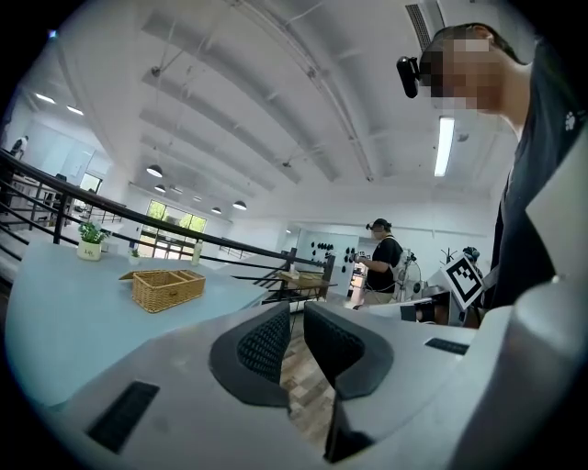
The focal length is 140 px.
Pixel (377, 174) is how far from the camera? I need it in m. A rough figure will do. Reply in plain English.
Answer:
Looking through the camera, pixel (377, 174) is about 3.07 meters away.
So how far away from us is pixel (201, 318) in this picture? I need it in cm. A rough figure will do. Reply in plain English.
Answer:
The estimated depth of pixel (201, 318) from the camera is 38 centimeters.
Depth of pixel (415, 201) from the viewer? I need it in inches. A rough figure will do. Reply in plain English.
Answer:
The depth of pixel (415, 201) is 104 inches.
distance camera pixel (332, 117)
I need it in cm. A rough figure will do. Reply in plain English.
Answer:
The z-distance from the camera to pixel (332, 117) is 217 centimeters.
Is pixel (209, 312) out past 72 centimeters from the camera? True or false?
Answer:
false
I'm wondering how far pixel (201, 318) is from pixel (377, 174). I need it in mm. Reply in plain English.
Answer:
The estimated distance from pixel (201, 318) to pixel (377, 174) is 4009 millimeters.
